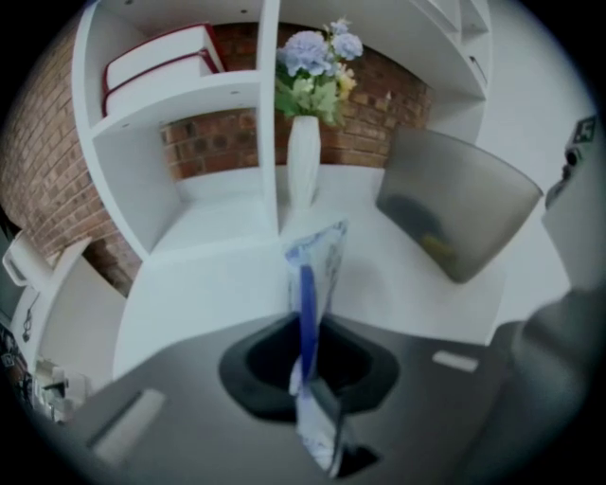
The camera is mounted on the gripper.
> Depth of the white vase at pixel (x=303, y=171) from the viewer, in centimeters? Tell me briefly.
The distance between the lens and the white vase at pixel (x=303, y=171) is 28.9 cm.
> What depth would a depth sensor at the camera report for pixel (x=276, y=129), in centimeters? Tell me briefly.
In this image, the depth of pixel (x=276, y=129) is roughly 37.2 cm.
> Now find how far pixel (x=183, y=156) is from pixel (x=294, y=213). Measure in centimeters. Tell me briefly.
Measured point to point, pixel (x=294, y=213) and pixel (x=183, y=156) are 41.2 cm apart.
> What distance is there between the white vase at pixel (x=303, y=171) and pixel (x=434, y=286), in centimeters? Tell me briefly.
A string stretched from the white vase at pixel (x=303, y=171) to pixel (x=434, y=286) would measure 34.9 cm.
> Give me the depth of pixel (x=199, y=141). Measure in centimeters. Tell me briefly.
Relative to the camera, pixel (x=199, y=141) sits at a depth of 32.1 cm.
